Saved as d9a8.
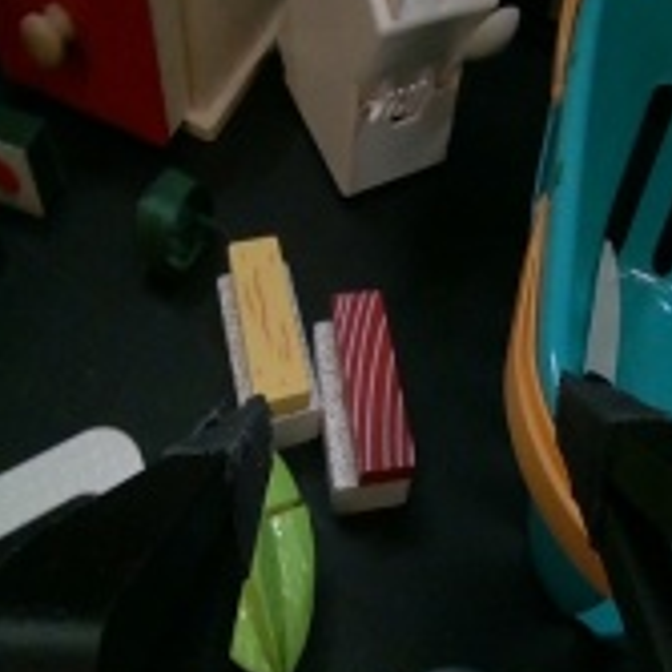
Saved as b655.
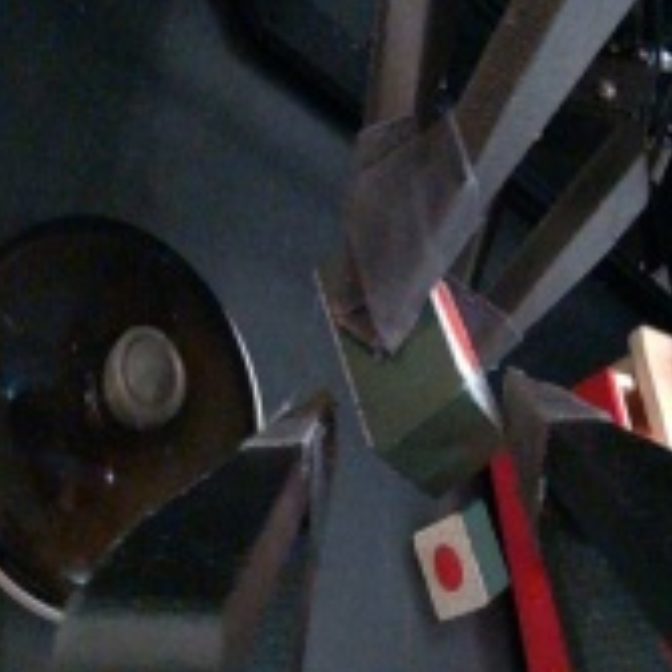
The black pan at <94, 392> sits 21.4 centimetres from the camera.
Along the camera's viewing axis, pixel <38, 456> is 20.1 centimetres out.
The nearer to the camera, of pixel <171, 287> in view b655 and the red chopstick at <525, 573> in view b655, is pixel <171, 287> in view b655.
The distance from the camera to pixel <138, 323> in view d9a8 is 33.9 centimetres.
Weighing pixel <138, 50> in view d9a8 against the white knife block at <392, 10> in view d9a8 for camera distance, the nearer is the white knife block at <392, 10> in view d9a8.
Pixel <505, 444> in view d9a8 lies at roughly 31.5 centimetres from the camera.
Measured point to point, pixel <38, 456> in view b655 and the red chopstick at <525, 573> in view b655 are 26.2 centimetres apart.
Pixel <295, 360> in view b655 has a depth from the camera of 33.7 centimetres.
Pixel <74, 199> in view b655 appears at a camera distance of 29.1 centimetres.
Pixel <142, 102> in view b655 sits 33.5 centimetres from the camera.
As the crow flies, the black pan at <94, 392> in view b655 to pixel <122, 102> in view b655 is 15.5 centimetres.
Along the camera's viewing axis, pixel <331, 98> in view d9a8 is 36.7 centimetres out.
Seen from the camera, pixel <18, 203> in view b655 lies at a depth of 27.5 centimetres.
